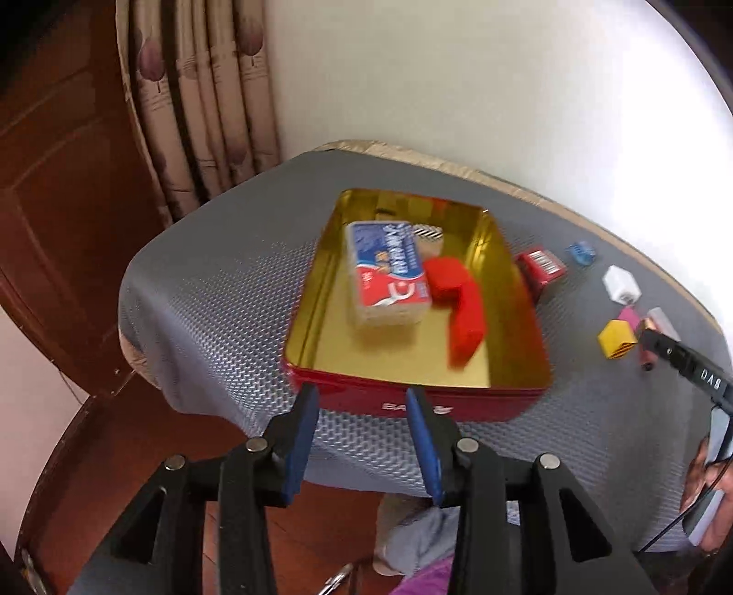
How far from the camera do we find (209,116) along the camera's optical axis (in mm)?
532

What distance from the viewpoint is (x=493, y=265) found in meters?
0.27

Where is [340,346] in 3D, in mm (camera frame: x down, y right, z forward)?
(26, -18, 236)

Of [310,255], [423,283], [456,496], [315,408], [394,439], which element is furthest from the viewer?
[310,255]

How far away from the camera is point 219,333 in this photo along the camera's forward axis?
0.772 ft

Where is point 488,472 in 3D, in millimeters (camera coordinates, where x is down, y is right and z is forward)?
(42, 34, 61)

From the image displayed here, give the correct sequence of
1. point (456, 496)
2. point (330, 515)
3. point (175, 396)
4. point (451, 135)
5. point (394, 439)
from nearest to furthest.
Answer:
point (456, 496)
point (394, 439)
point (175, 396)
point (451, 135)
point (330, 515)

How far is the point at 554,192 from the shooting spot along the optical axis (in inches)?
17.87

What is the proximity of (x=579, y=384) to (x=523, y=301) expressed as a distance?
0.329 ft

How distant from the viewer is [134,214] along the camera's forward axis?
557mm

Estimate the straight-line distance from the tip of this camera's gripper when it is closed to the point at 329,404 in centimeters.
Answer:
6.3

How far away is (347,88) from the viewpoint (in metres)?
0.53

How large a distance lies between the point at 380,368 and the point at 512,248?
249 mm

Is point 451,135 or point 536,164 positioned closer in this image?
point 536,164

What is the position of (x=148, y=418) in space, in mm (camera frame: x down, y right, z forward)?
(354, -728, 706)

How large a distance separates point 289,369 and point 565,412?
0.713ft

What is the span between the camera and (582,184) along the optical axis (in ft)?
1.31

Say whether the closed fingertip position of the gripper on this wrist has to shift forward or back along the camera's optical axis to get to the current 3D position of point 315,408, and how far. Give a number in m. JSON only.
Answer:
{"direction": "back", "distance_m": 0.027}

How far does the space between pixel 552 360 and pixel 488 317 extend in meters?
0.08

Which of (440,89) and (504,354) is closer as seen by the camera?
(504,354)

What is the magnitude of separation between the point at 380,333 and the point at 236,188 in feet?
1.28

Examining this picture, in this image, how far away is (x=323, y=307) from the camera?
0.26 m

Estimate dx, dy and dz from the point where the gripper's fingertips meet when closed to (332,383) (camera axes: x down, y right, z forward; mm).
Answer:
(4, -16, 25)

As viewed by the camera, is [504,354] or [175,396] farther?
[175,396]

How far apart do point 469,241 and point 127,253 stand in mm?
865

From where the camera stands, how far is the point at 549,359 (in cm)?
21.4

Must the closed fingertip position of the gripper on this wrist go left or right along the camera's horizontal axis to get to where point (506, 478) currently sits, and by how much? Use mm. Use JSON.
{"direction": "right", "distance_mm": 43}
